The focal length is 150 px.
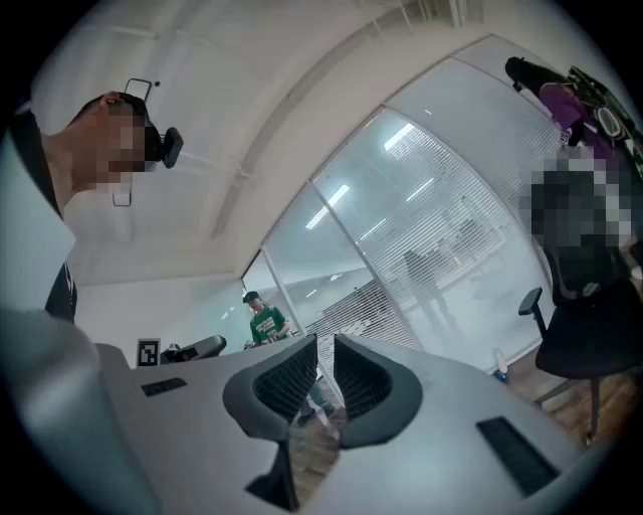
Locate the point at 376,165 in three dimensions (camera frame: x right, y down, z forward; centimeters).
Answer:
(40.2, -72.6, 102.3)

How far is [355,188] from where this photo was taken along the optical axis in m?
1.14

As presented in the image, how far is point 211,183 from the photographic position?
1727 millimetres

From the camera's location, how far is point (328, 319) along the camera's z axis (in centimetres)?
137.4

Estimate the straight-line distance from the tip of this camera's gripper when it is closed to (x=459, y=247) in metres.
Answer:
1.08

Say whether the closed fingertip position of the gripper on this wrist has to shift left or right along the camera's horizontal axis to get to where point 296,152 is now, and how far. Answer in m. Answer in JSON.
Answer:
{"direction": "left", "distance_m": 0.292}

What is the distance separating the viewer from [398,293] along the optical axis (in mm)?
1002

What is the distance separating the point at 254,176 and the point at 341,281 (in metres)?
1.95

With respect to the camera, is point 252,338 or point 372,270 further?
point 252,338

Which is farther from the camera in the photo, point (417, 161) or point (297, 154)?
point (297, 154)

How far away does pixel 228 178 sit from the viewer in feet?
5.95

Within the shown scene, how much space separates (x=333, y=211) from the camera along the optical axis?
4.150ft

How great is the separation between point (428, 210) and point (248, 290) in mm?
2437

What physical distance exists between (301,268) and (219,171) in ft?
5.75

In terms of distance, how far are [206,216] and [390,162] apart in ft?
8.78

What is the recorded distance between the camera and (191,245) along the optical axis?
212.5 centimetres

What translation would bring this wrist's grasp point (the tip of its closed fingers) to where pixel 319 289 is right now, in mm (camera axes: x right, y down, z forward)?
(-30, 221, 1302)

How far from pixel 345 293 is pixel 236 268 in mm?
2004

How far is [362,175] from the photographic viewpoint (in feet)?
3.59

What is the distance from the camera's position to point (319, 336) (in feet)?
4.74

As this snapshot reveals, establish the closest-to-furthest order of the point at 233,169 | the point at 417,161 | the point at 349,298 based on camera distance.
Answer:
the point at 417,161 → the point at 349,298 → the point at 233,169

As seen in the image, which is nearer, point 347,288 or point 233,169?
point 347,288

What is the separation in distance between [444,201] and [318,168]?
1.09 m

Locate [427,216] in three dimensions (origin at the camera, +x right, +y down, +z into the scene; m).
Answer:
(0.678, -0.283, 0.864)

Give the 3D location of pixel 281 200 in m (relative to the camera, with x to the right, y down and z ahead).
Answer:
(-0.477, -0.674, 1.626)

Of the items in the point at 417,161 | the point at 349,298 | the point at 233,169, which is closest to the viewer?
the point at 417,161

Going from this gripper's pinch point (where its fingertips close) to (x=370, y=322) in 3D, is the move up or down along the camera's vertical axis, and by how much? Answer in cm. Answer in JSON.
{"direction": "down", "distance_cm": 44.3}
